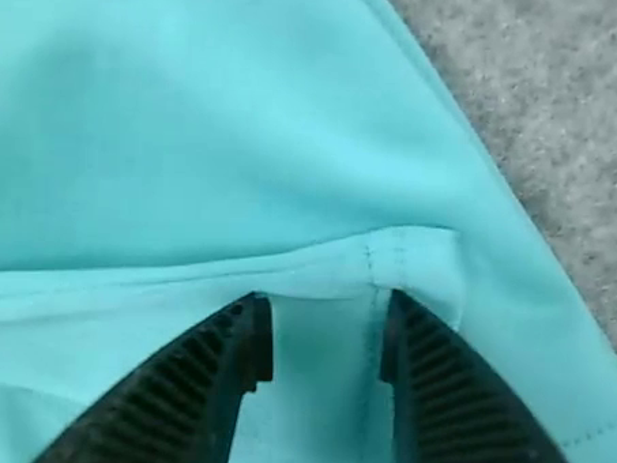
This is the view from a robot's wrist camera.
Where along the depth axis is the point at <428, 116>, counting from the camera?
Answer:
12.4 cm
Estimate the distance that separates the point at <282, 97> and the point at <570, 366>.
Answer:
8.9 cm
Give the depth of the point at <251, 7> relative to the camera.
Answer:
11.8 cm
